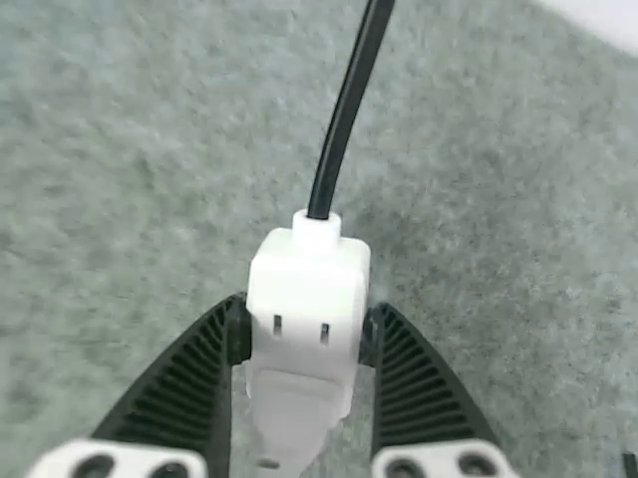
Less than 20 cm from the camera: is that where the white outlet socket @ (307, 284) is? Yes or no?
=> yes
Along the viewing direction, how far away is pixel (188, 263)? Roughly is fine.
=> 18 cm or so.
How far away from the viewer does pixel (443, 250) sit? Roughly is fine.
=> 20 cm or so.
